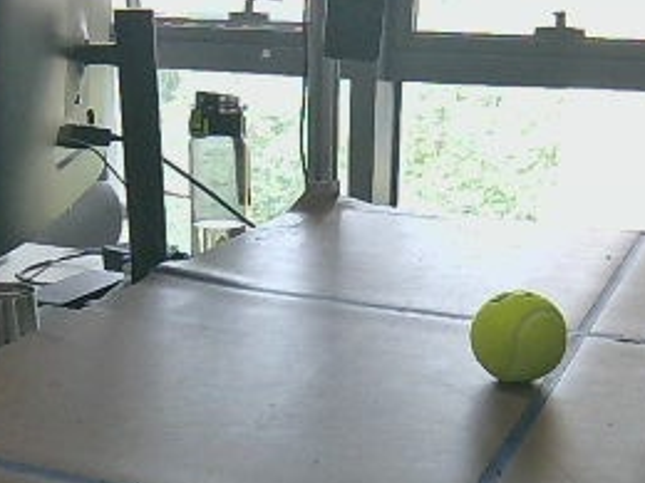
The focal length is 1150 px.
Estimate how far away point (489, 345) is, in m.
0.806
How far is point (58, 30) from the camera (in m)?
1.126
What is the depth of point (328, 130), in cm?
145.1
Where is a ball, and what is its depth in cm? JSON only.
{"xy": [517, 330], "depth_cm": 79.6}
